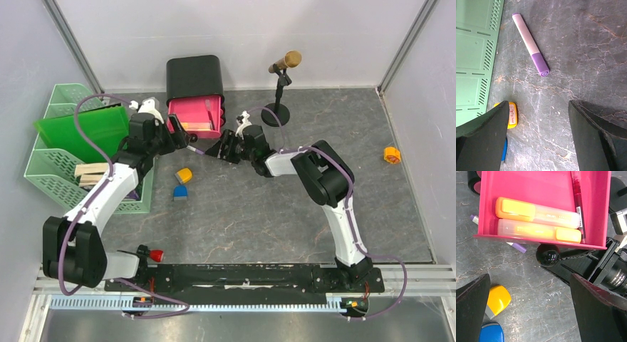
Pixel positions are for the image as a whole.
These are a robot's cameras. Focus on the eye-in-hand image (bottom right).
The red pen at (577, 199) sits 14.8 centimetres from the gripper's fingertips.
